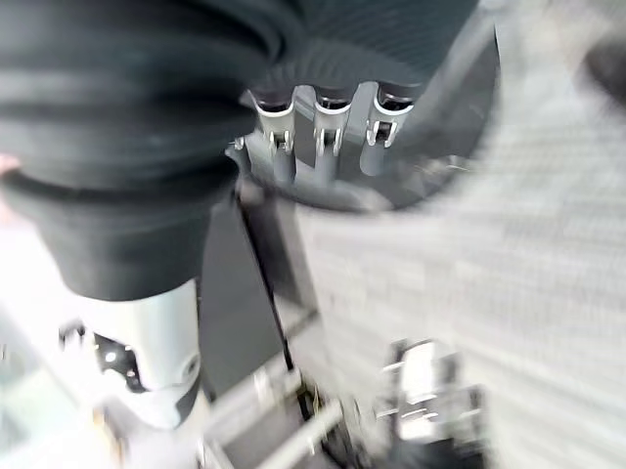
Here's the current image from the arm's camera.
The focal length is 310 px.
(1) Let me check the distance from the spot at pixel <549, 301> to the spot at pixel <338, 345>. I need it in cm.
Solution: Around 74.7 cm, point to point.
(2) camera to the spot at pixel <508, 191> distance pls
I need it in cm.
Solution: I'd say 56.1 cm.
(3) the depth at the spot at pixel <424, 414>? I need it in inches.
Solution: About 10.3 in.
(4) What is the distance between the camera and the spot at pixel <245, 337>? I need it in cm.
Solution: Close to 112.0 cm.
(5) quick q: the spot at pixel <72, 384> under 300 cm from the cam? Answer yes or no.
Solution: yes
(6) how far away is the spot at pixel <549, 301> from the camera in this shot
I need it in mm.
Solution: That's 581 mm.
